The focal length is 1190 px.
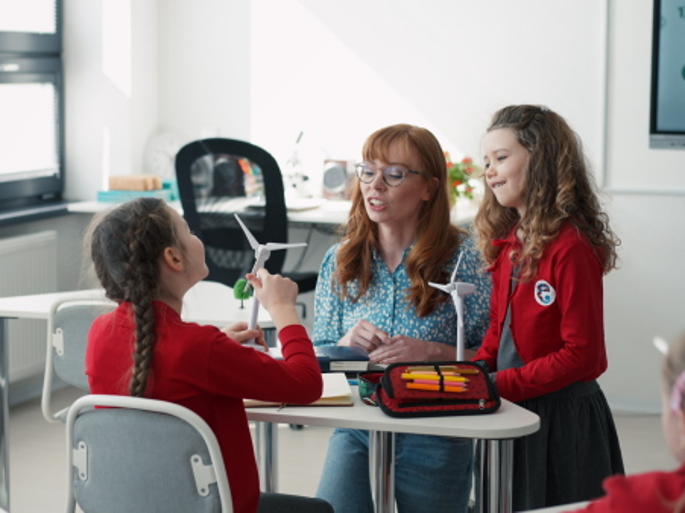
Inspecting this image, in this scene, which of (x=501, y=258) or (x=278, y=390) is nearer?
(x=278, y=390)

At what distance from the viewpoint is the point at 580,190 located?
2515 millimetres

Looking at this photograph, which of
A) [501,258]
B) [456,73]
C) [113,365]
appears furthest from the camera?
[456,73]

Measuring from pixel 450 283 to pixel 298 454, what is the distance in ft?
5.96

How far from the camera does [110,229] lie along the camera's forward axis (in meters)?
2.11

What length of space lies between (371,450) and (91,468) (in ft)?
1.86

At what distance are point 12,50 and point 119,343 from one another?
318 cm

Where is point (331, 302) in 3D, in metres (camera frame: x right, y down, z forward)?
(-0.03, 0.11, 2.89)

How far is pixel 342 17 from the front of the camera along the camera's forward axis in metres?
5.18

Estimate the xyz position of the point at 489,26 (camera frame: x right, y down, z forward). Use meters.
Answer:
(0.61, -0.96, 4.96)

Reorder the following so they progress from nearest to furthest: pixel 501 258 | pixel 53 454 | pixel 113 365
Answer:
pixel 113 365 → pixel 501 258 → pixel 53 454

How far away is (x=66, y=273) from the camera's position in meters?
5.15

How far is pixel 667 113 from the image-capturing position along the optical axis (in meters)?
4.60

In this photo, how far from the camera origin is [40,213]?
4919 millimetres

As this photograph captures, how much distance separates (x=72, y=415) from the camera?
82.5 inches

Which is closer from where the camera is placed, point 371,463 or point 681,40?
point 371,463

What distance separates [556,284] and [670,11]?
8.09 ft

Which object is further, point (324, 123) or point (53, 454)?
point (324, 123)

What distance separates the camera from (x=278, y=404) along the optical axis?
92.5 inches

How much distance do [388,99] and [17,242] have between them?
1663 millimetres

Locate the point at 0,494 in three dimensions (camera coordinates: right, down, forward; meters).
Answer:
(-0.98, 0.68, 3.44)

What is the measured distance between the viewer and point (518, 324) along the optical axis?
8.20 feet

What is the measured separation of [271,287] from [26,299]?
133 cm
